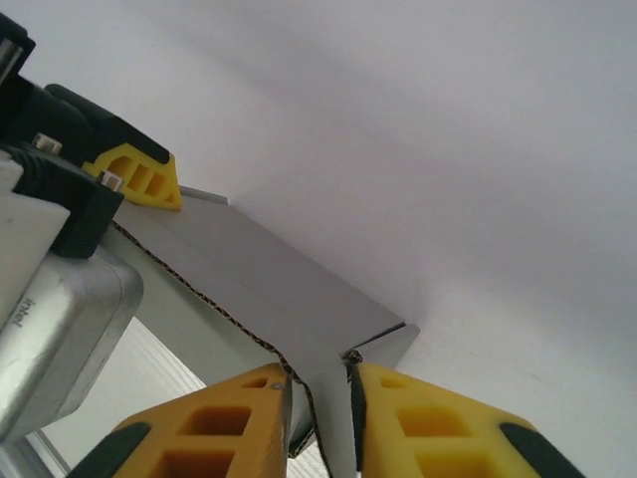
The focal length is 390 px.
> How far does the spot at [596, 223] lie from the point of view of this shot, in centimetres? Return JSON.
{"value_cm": 21.1}
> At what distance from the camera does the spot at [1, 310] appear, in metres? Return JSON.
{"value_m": 0.090}
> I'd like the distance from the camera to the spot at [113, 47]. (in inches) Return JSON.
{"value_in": 13.6}
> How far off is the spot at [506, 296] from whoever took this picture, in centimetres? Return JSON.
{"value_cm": 21.7}
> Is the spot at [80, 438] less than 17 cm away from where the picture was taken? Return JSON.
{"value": false}
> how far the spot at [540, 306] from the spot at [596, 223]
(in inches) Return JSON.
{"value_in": 2.2}
